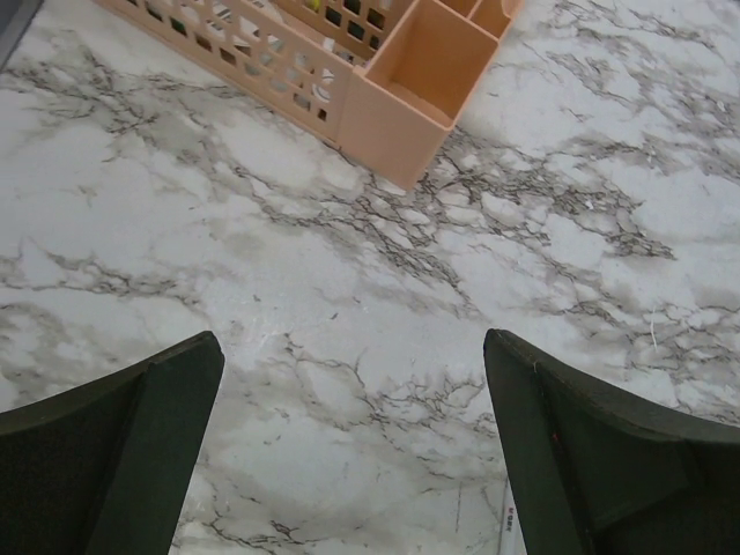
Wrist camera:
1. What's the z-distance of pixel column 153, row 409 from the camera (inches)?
Its depth is about 4.0 in.
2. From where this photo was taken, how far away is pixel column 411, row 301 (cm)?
That's 33.6 cm.
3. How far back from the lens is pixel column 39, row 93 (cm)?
It's 31.8 cm away.
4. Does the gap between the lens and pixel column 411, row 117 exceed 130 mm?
yes
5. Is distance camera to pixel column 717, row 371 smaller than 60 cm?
yes
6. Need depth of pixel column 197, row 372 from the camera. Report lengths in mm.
128 mm, roughly.
